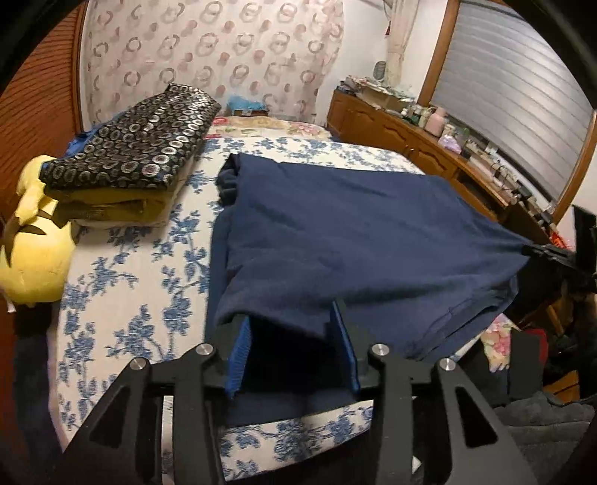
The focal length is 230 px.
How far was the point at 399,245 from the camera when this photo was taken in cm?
25.0

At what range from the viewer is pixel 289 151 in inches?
15.24

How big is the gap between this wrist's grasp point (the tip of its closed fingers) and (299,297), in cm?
1.0

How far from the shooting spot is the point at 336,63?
1623 mm

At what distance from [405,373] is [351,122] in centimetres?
214.6

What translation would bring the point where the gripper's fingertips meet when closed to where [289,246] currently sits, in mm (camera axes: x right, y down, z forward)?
(-2, -38, 59)

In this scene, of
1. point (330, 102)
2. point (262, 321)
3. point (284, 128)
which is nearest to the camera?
point (262, 321)

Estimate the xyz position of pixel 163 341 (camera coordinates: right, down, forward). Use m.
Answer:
(-0.096, 0.068, 0.142)

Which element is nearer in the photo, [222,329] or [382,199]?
[222,329]

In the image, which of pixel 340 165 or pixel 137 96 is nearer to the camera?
pixel 340 165

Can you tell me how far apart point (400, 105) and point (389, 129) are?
289 millimetres

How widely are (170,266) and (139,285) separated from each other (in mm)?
34

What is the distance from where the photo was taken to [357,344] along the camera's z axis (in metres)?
0.08

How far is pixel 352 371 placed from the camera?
6.9 cm

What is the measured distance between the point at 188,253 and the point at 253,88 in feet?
6.61

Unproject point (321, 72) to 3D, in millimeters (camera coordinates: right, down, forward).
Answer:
(263, -1639, 1648)

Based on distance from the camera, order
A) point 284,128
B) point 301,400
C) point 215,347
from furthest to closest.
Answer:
point 284,128
point 301,400
point 215,347

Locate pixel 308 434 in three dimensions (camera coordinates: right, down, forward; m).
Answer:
(0.011, 0.123, 0.117)

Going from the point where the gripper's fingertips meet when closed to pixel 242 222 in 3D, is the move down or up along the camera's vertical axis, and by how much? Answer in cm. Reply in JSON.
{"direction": "up", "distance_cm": 6.0}

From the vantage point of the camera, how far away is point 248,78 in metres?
1.54

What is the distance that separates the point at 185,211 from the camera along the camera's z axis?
23.7 centimetres

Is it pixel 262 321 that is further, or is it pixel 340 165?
pixel 340 165

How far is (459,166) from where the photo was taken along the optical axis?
1.01 metres

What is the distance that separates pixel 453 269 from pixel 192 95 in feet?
1.60

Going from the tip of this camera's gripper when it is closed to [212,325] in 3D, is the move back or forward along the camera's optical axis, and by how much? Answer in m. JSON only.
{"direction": "forward", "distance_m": 0.028}

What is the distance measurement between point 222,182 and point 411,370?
0.886 ft

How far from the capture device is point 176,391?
0.175 ft
